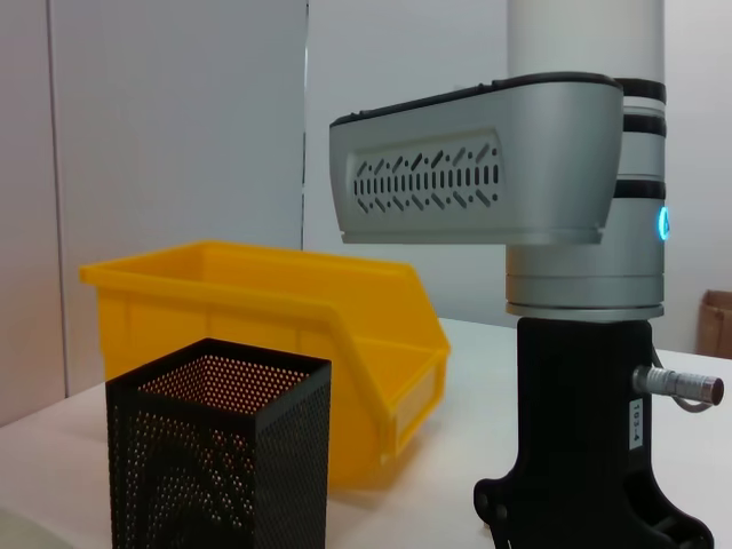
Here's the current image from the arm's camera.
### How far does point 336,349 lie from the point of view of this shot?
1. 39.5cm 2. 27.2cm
1.

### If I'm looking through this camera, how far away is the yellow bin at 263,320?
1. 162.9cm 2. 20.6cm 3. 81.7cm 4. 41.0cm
4.

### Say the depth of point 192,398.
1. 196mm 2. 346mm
2.

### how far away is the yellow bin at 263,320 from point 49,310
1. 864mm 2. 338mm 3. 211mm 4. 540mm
3.

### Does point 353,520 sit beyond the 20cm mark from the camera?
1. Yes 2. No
1.

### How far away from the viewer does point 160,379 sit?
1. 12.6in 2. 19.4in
1.

